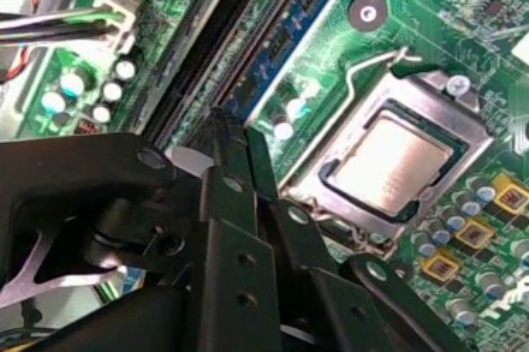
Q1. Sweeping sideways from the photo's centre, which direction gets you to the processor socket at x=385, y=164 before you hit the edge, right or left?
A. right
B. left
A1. A. right

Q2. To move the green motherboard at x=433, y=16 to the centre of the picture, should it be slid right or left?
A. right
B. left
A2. B. left

